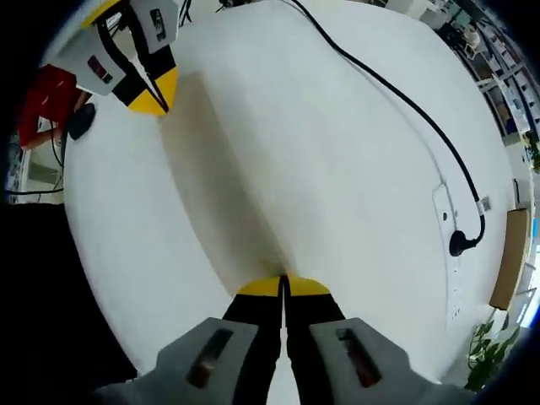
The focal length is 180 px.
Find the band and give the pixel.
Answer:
(219, 186)

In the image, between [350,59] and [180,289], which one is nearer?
[180,289]

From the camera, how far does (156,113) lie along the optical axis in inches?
4.55

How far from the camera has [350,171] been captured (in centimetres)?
15.6

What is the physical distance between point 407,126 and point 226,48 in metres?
0.254

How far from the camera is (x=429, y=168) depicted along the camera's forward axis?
160 mm

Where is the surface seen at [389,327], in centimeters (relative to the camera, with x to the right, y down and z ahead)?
(13.4, 15.9, 14.2)

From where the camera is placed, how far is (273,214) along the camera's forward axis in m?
0.151

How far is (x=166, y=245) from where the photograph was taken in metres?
0.145

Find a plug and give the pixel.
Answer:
(460, 245)

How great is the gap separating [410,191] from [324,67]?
0.175 m

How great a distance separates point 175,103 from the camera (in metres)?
0.159

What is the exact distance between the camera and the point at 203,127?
0.513 ft

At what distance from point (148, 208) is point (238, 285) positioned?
0.392ft

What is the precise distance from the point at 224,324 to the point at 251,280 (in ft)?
0.302

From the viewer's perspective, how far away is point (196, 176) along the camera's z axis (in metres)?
0.152

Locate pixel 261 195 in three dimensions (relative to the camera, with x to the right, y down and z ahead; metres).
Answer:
(-0.015, -0.002, 0.152)

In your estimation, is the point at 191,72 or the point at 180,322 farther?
the point at 191,72

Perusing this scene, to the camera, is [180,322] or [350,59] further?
[350,59]
